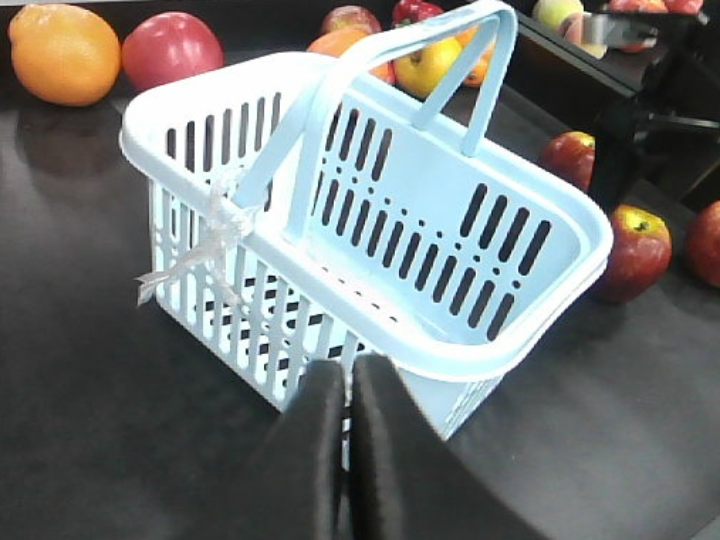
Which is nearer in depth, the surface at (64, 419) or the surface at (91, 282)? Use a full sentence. Between the surface at (64, 419) and the surface at (91, 282), the one closer to the camera is the surface at (64, 419).
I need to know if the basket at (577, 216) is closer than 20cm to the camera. No
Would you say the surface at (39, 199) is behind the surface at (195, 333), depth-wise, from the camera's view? Yes
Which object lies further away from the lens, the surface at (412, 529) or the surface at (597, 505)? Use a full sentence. Between the surface at (412, 529) and the surface at (597, 505), the more distant from the lens is the surface at (597, 505).
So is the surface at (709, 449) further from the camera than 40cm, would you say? Yes
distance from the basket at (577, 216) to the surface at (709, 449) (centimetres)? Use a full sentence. A string stretched from the basket at (577, 216) to the surface at (709, 449) would measure 21.3cm.
